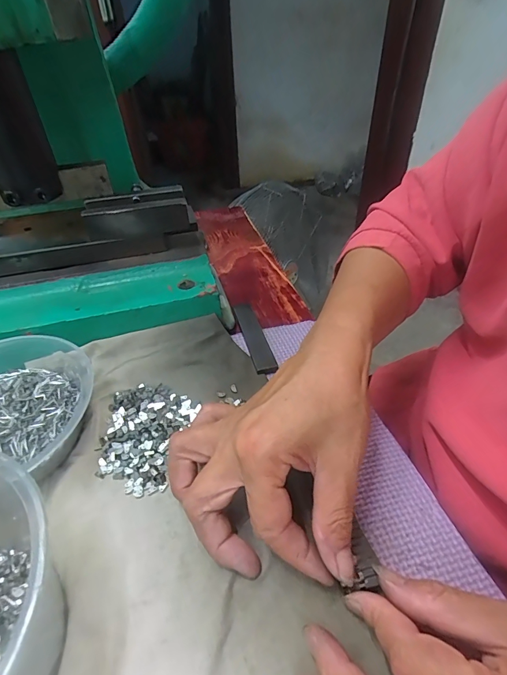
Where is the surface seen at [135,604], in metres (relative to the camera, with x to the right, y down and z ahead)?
(-0.060, 0.135, 0.192)

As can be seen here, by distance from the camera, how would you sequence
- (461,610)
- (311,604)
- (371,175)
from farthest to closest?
(371,175)
(311,604)
(461,610)

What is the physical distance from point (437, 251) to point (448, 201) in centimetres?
3.8

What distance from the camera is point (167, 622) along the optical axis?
0.610 feet

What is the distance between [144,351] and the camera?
315mm

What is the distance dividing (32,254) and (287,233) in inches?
44.83

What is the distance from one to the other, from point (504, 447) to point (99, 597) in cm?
25.4

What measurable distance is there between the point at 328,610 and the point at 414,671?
5.2 cm

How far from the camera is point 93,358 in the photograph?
0.308m

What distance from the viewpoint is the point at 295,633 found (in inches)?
7.17

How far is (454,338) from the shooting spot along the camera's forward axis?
0.366 m

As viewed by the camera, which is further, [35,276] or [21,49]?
[35,276]

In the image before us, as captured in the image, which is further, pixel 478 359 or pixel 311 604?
pixel 478 359

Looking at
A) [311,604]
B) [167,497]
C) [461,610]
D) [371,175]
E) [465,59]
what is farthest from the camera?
[371,175]

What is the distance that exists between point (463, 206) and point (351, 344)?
0.146 metres

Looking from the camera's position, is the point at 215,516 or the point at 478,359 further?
the point at 478,359

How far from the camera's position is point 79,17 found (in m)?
0.277

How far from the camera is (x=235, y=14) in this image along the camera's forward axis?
6.176 feet

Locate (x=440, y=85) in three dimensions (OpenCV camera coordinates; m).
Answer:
(0.601, -0.810, 1.222)

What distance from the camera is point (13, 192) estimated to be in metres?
0.286

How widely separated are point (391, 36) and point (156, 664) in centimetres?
161.0

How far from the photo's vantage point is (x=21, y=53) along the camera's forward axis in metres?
0.257

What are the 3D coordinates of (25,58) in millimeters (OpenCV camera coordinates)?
(-159, -195, 266)
